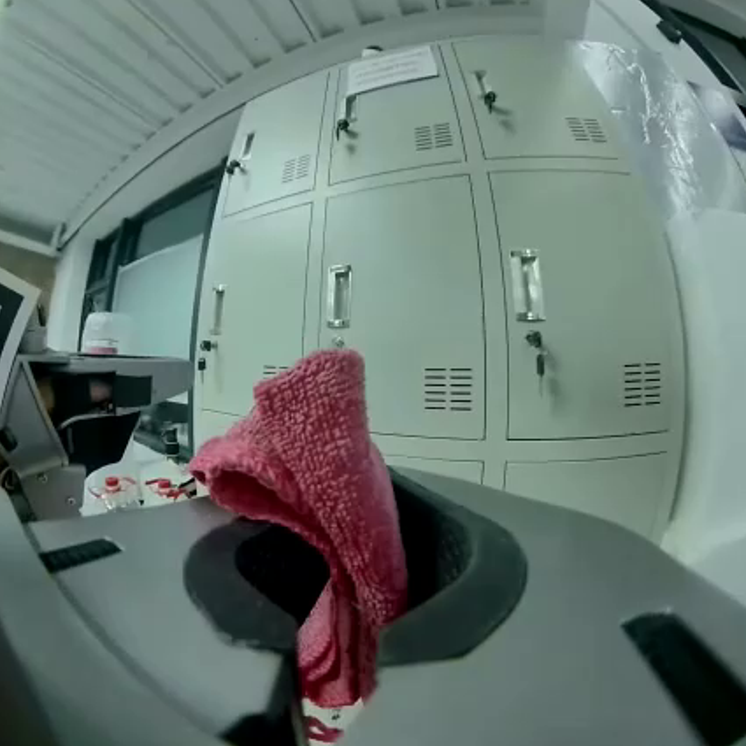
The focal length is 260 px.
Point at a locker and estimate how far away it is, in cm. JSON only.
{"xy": [402, 274], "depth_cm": 40.5}
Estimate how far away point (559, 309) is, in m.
0.326
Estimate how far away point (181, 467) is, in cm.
138.7
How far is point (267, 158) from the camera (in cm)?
53.9
